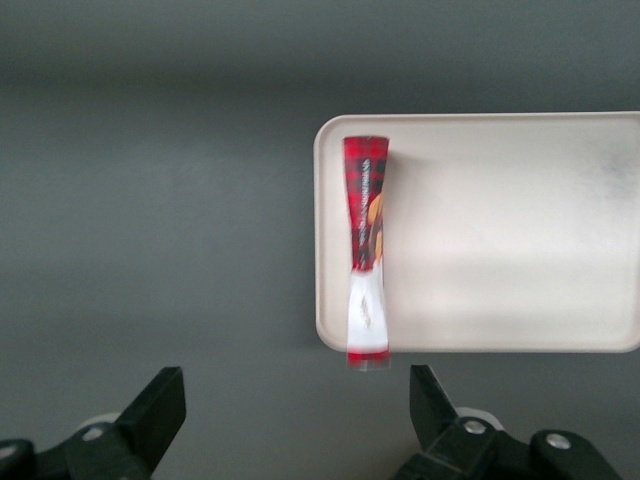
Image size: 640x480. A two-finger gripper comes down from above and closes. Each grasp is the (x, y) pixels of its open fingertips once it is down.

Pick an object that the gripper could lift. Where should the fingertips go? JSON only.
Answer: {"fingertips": [[339, 250], [393, 250]]}

